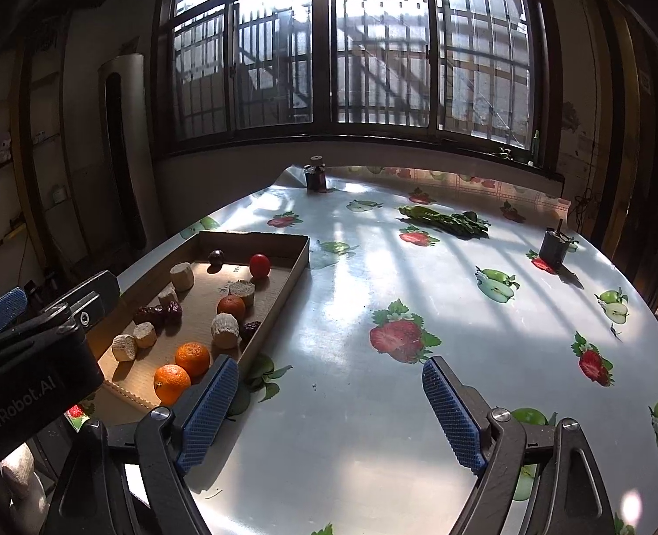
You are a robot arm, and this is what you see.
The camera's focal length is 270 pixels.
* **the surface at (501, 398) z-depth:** 19 cm
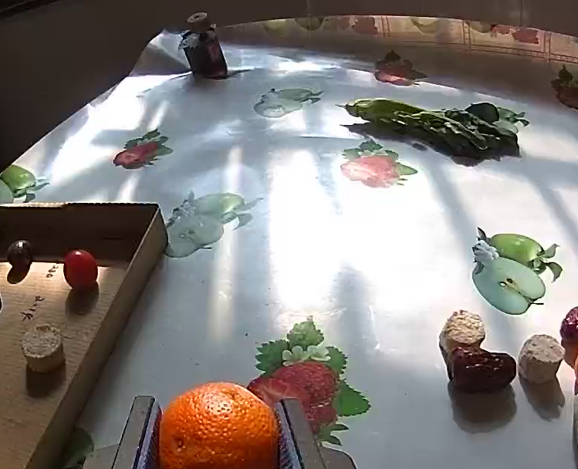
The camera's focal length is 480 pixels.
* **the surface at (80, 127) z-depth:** 58 cm
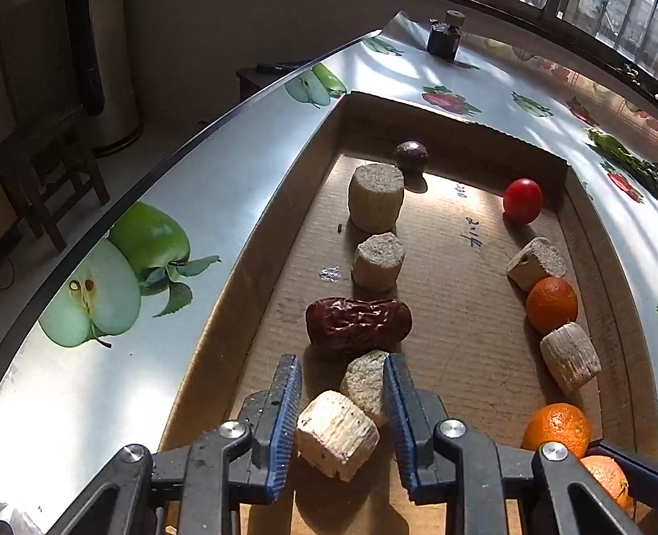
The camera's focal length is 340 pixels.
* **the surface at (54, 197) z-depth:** 119 cm
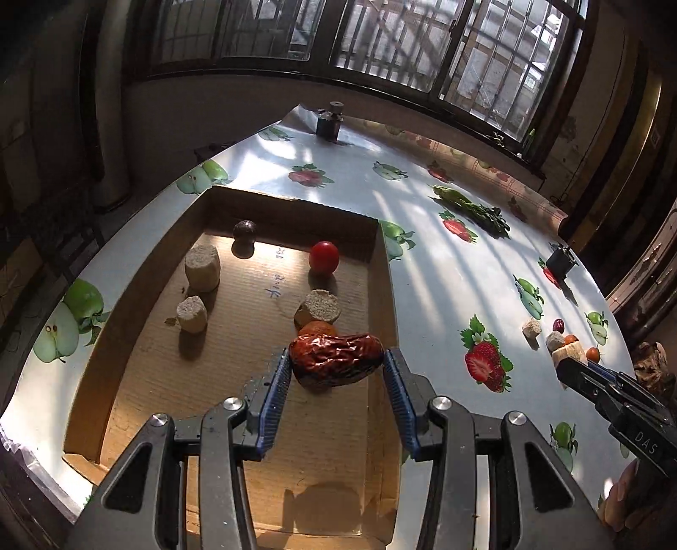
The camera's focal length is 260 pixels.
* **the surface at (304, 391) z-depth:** 17 cm
